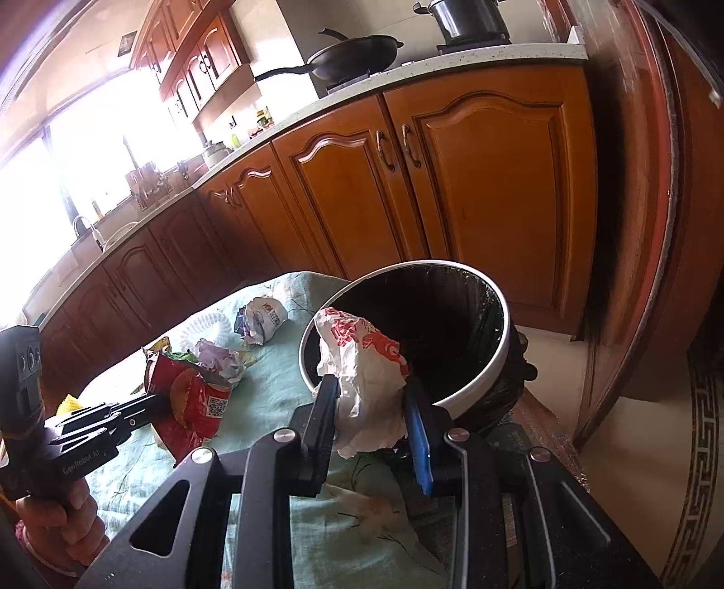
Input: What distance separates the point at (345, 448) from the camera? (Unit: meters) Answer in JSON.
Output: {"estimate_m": 0.107}
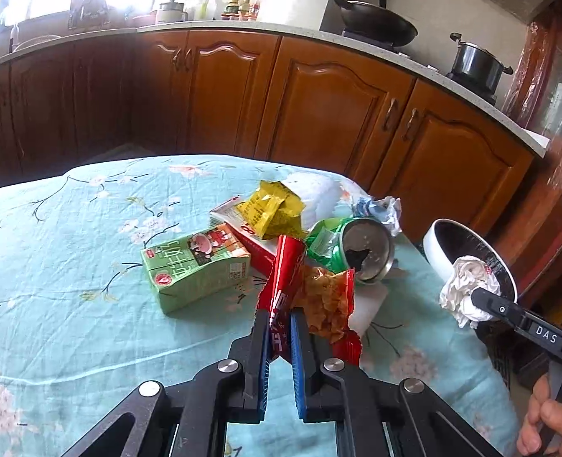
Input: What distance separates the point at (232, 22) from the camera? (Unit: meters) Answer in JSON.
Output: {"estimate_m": 0.769}
